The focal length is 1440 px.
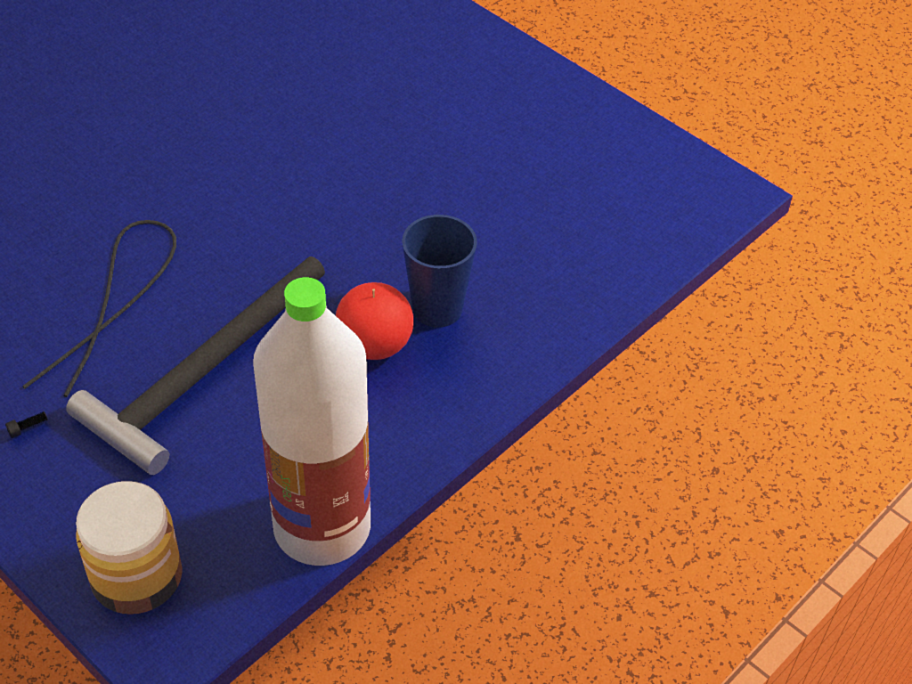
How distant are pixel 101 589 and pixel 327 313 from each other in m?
0.329

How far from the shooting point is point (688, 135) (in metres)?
1.662

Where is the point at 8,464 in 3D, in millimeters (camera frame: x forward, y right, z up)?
(1338, -415, -113)

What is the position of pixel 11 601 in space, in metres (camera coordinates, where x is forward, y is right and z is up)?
(1.975, -0.608, -0.355)

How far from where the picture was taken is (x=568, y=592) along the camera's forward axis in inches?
79.14

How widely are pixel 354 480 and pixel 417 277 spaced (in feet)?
0.890

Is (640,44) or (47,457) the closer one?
(47,457)

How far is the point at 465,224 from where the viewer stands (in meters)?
1.418

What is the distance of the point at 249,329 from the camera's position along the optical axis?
4.685 feet

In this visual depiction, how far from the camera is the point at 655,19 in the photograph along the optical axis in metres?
2.857

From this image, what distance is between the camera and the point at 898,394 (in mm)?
2257

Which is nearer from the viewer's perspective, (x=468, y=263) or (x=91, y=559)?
(x=91, y=559)

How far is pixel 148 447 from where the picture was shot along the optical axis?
1323 millimetres

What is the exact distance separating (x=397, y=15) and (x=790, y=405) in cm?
89.5

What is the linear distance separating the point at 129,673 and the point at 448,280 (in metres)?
0.470

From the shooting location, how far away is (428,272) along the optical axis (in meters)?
1.388

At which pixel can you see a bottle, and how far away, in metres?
[314,428], 1.125 metres

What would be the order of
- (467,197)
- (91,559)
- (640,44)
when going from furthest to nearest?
(640,44), (467,197), (91,559)
